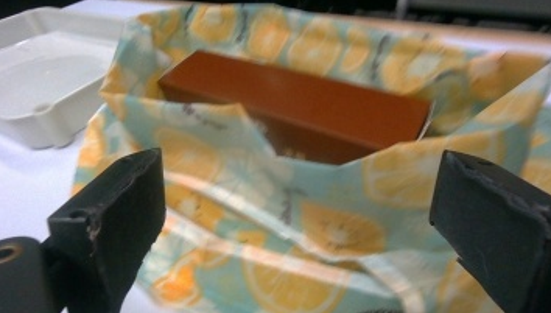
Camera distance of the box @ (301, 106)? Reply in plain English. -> About 208 millimeters.
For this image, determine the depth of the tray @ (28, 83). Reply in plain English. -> Around 391 millimeters.
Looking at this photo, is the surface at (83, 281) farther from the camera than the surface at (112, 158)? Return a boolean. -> False
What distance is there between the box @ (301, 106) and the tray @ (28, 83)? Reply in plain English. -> It's about 365 millimeters.
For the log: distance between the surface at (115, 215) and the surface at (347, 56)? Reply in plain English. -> That's roughly 210 millimeters.
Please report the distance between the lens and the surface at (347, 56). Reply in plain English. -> 242 millimeters from the camera.
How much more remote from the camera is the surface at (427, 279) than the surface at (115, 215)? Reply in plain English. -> It's 78 millimeters farther away.
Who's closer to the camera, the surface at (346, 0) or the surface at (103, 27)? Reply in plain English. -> The surface at (103, 27) sits closer.
